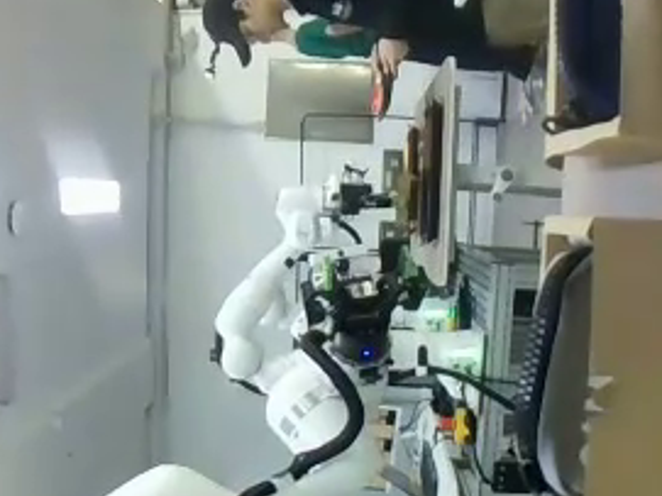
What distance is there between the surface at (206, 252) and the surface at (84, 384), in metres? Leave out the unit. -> 1.798
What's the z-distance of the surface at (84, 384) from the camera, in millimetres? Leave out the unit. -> 4498
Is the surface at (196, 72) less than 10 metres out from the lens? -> yes
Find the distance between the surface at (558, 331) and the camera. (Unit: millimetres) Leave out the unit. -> 683
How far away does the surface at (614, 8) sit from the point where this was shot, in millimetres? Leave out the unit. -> 650
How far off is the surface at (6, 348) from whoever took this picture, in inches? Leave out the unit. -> 140.6
